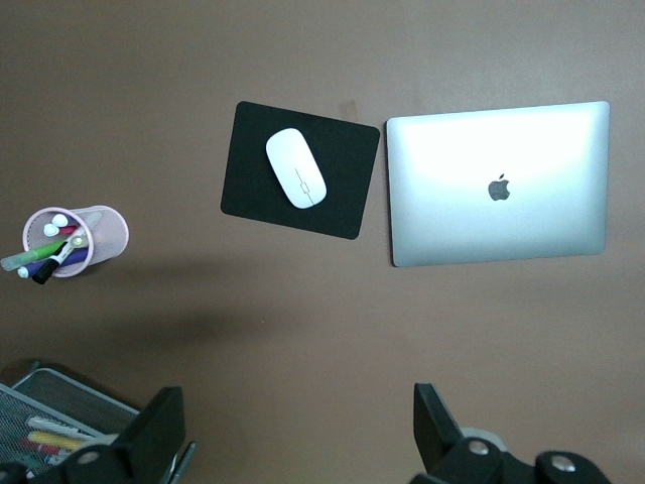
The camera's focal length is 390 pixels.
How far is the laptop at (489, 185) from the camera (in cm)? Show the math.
True size ≈ 30.2 cm
Edges: (389, 192), (606, 177)
Size in pixels = √((606 − 389)² + (192 − 177)²) = 218 px
Distance from the camera = focal length × true size ÷ size in pixels = 390 × 30.2 ÷ 218 = 54.0 cm
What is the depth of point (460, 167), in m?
0.542
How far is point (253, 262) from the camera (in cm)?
58.0
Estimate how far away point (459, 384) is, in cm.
60.0
